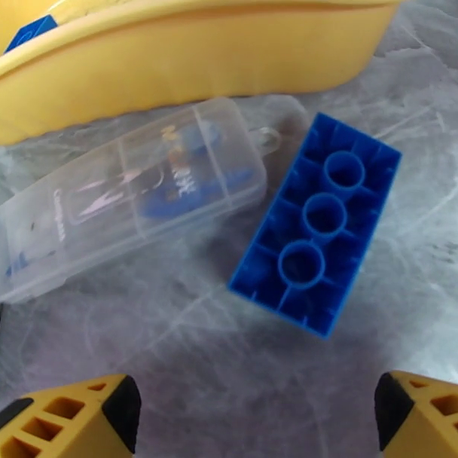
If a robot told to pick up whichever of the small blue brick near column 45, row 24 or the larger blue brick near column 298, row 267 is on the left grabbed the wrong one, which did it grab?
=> the larger blue brick
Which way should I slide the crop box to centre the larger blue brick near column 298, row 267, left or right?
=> right
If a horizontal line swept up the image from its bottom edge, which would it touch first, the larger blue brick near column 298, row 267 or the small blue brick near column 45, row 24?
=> the larger blue brick
